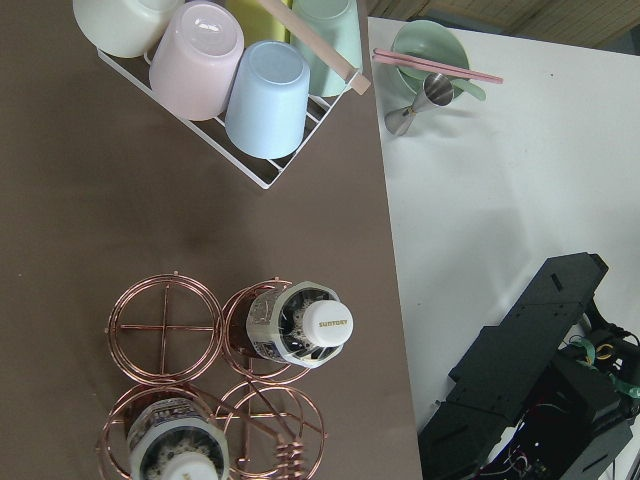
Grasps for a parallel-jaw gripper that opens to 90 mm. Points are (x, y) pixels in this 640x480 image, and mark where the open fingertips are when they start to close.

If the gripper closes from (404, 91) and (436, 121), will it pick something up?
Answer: Yes

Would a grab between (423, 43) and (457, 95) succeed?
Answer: No

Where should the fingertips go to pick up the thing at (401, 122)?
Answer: [[412, 78], [442, 117]]

